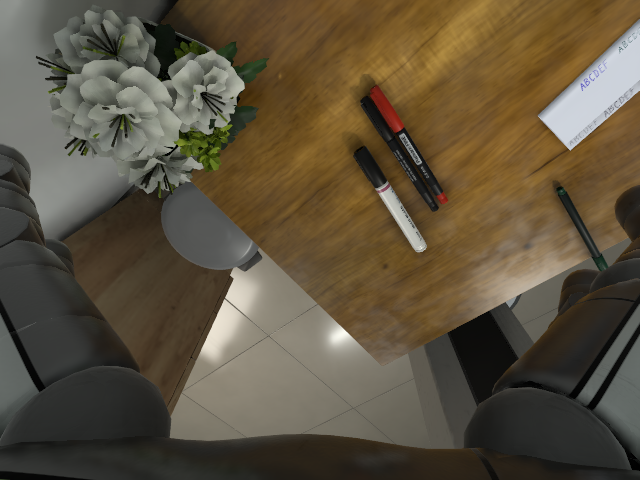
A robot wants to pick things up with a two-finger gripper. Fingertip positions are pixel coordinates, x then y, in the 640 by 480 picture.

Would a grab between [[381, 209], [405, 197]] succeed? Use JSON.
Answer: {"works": true}

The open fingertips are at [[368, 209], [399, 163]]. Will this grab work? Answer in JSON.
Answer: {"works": false, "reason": "blocked"}

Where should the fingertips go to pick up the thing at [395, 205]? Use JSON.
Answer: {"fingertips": [[377, 209], [407, 191]]}

